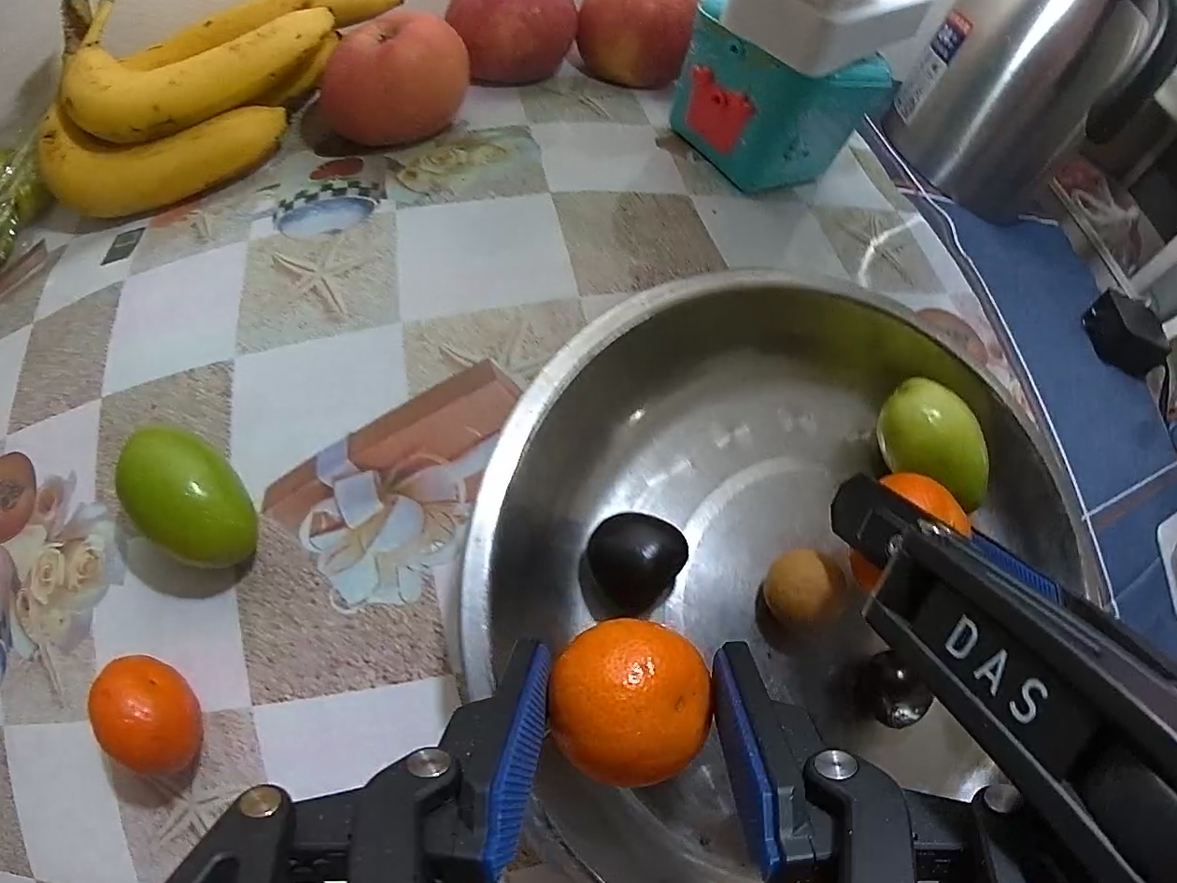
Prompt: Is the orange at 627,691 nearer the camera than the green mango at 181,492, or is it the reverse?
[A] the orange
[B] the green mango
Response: A

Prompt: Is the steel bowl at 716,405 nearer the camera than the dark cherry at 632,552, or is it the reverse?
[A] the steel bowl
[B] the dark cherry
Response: B

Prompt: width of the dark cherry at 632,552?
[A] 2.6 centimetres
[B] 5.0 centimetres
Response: A

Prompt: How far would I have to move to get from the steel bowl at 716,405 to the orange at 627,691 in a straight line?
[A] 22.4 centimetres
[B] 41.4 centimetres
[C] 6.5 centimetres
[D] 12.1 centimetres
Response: D

